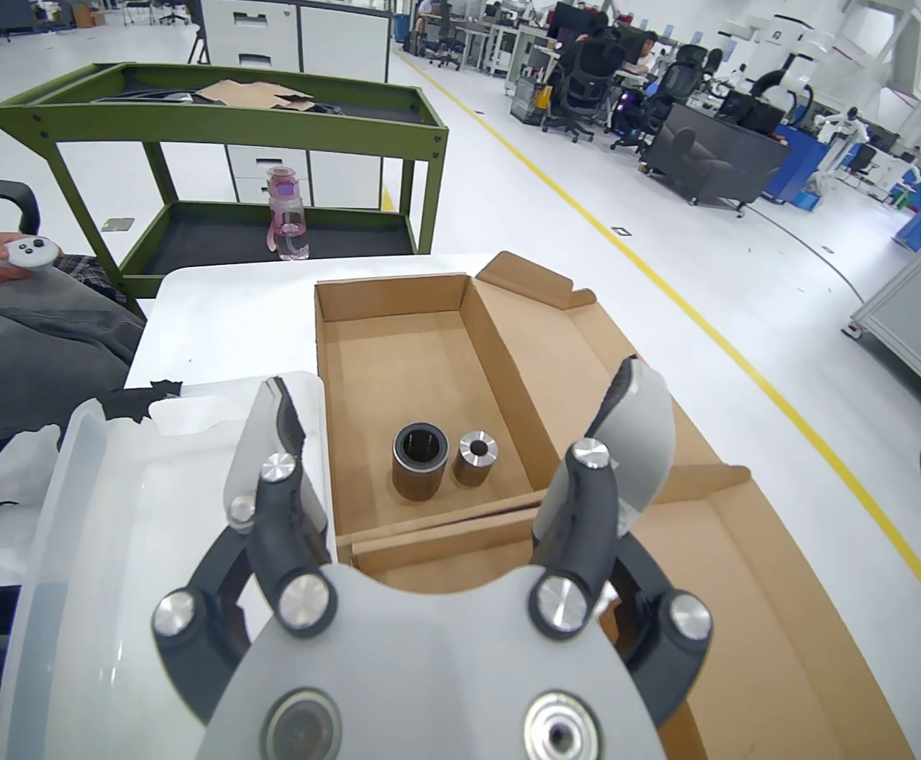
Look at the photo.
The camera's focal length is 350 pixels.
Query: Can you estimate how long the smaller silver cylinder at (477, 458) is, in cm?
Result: about 6 centimeters
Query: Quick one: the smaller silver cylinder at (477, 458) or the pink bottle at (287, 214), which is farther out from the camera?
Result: the pink bottle
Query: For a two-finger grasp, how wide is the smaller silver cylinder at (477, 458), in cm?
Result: about 4 centimeters
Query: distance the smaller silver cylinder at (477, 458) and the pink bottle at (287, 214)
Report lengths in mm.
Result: about 766 millimeters
